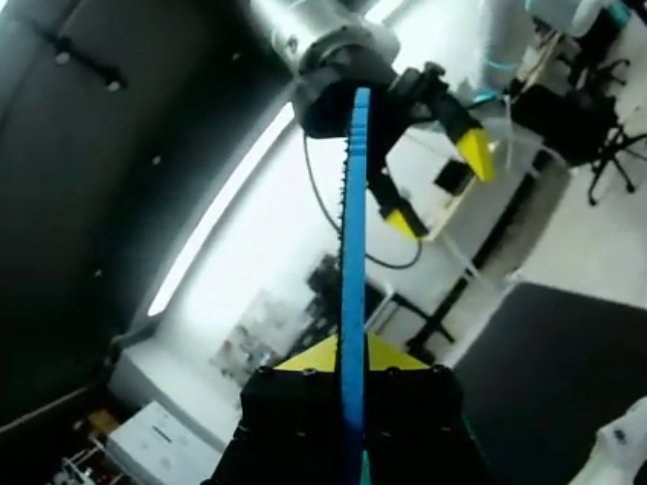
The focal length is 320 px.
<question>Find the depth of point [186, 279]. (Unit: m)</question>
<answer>Approx. 3.523 meters.</answer>
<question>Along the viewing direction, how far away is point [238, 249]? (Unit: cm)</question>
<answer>Approx. 337.7 centimeters.</answer>
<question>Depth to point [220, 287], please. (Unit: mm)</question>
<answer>Approx. 3436 millimeters.</answer>
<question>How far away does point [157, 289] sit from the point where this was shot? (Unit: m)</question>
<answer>Approx. 2.968 meters.</answer>
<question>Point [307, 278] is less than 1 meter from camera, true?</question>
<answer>No.</answer>
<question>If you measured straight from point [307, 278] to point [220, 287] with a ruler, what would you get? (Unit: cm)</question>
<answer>Approx. 109.2 centimeters.</answer>
